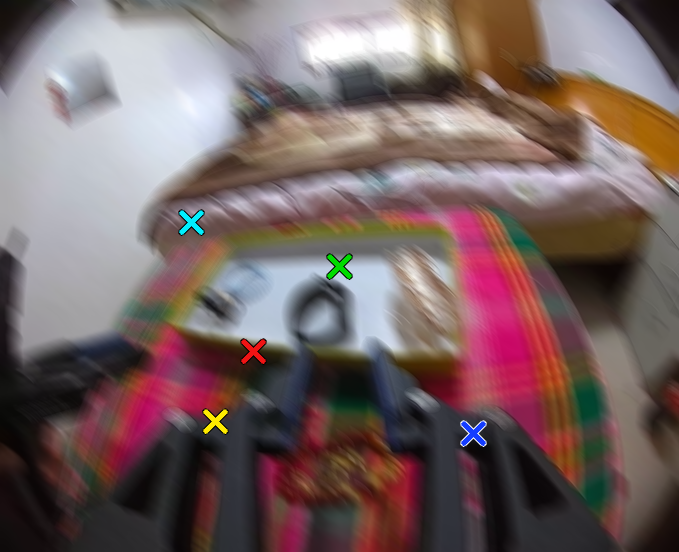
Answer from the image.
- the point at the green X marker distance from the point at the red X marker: 132 millimetres
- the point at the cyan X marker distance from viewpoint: 668 millimetres
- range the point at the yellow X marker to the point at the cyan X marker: 751 millimetres
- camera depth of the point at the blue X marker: 61 millimetres
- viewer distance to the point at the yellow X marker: 68 millimetres
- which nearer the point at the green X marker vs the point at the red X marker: the point at the red X marker
